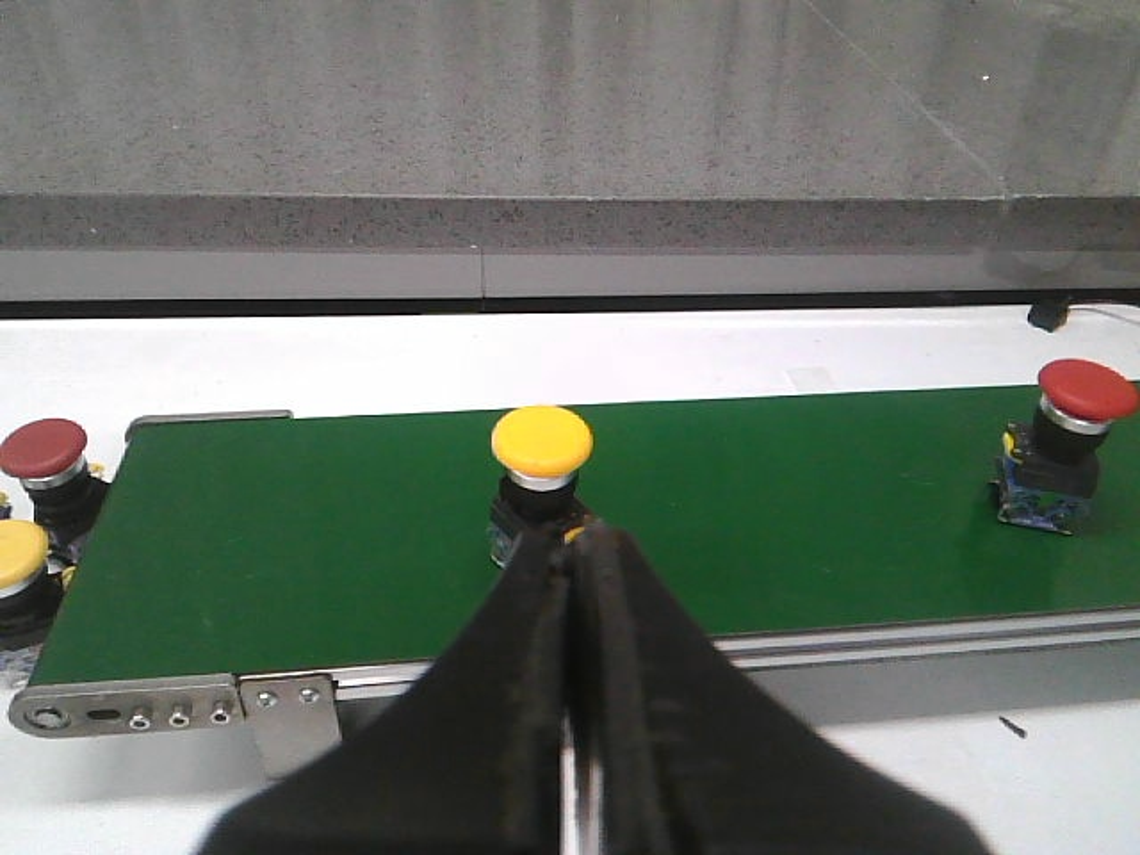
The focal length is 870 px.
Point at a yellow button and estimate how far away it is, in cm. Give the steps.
Position in the image: (537, 440)
Opposite edges: (492, 441), (592, 441)
Span in pixels = 592 - 492 = 100 px
Real span ≈ 3.9 cm
Depth = focal length · real span / span in pixels = 870 · 3.9 / 100 = 33.9 cm
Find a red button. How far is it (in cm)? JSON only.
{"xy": [45, 446], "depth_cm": 41.0}
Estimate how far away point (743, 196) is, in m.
0.594
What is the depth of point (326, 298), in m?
0.636
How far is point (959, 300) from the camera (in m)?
0.680
